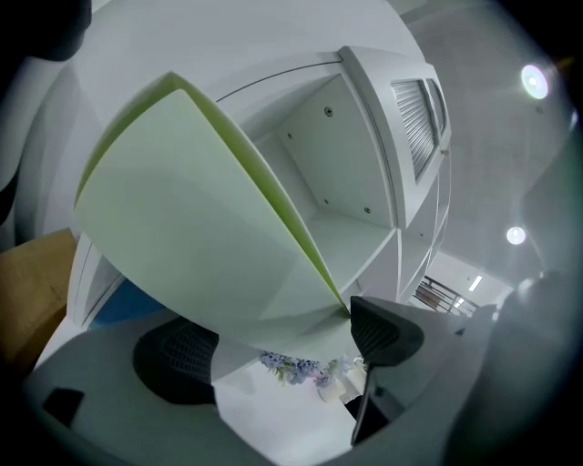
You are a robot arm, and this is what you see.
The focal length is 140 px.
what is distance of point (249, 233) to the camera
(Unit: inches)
roughly 2.4 in
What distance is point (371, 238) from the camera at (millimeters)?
roughly 232 mm
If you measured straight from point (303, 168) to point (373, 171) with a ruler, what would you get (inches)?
roughly 7.1 in
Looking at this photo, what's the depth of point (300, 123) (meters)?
roughly 0.205 m
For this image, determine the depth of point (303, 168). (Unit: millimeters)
roughly 313 mm
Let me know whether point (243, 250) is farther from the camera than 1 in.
yes
